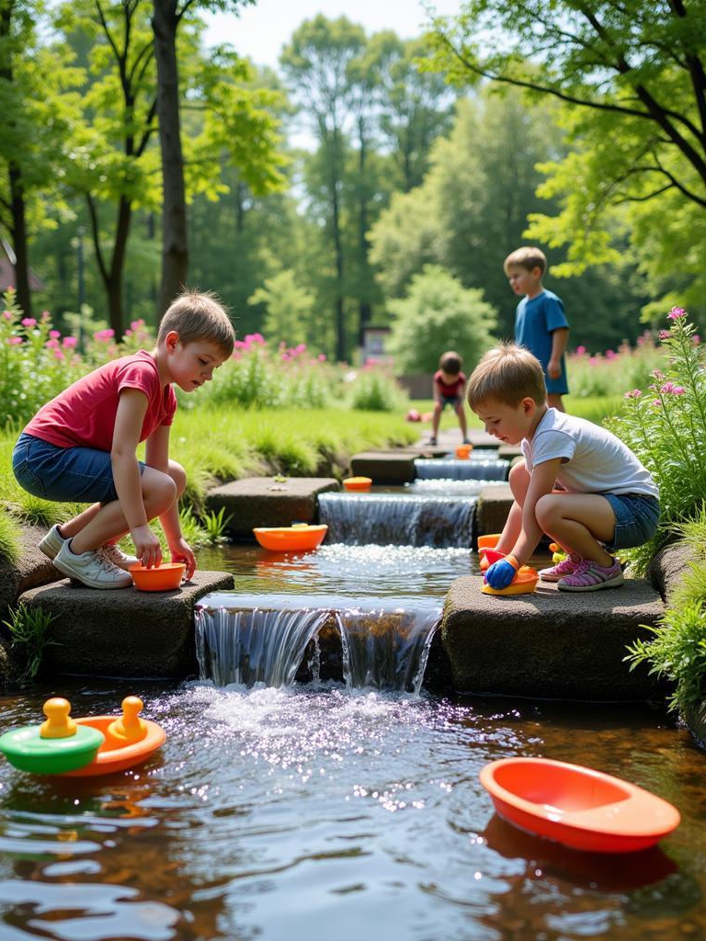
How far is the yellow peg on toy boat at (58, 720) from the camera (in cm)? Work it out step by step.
Endpoints: (58, 697), (58, 738)
True size ≈ 12.6 cm
Size in the image = 738 - 697 = 41 px
Focal length ≈ 880 px
Distance from the camera = focal length · true size / size in the image = 880 · 12.6 / 41 = 270.4 cm
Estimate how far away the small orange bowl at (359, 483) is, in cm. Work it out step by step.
Endpoints: (342, 483), (372, 483)
True size ≈ 26.8 cm
Size in the image = 372 - 342 = 30 px
Distance from the camera = focal length · true size / size in the image = 880 · 26.8 / 30 = 786.1 cm
